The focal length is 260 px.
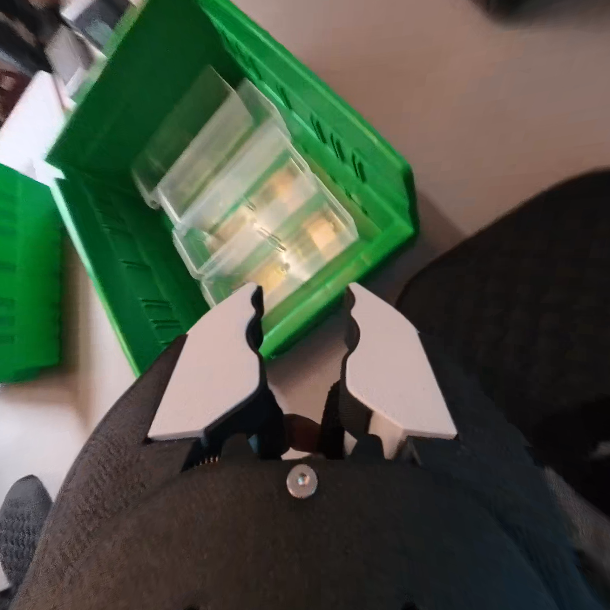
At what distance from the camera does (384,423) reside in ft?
0.210

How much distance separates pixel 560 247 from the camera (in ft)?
0.539

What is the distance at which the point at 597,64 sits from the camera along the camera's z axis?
178mm

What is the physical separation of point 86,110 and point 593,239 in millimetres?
422

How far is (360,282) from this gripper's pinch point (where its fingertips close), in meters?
0.065

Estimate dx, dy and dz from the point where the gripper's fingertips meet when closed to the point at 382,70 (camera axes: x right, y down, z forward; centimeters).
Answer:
(7.2, -20.7, 9.3)

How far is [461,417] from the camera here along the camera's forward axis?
2.54 inches

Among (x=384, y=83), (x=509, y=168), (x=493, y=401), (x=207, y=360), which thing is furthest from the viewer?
(x=384, y=83)

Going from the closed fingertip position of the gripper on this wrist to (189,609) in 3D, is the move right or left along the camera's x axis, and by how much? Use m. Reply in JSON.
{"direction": "left", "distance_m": 0.016}

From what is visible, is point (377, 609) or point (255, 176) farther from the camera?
point (255, 176)

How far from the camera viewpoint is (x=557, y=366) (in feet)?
0.525

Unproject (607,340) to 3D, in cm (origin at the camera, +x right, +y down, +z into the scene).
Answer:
(18.0, 2.1, 15.2)

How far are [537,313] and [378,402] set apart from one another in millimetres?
165

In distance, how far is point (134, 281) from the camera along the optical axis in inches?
9.18

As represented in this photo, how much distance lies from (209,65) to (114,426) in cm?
34.0

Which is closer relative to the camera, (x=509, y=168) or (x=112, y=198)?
(x=509, y=168)

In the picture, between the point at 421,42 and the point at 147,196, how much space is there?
30.4 centimetres

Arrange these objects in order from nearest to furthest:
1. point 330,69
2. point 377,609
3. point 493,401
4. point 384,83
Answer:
point 377,609 → point 493,401 → point 384,83 → point 330,69

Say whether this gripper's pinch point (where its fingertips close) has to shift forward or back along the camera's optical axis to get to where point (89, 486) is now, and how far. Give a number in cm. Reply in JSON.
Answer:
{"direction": "back", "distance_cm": 9.1}

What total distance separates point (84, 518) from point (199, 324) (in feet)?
0.194

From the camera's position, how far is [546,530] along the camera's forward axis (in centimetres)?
4.6

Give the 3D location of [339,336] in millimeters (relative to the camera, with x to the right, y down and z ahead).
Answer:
(31, 28, 232)

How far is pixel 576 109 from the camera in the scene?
18.1 cm

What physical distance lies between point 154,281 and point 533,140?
1.105ft

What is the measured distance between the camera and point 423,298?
19.2 centimetres

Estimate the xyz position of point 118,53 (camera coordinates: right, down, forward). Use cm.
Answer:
(-16.6, -22.3, 22.8)

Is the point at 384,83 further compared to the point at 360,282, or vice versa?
the point at 384,83
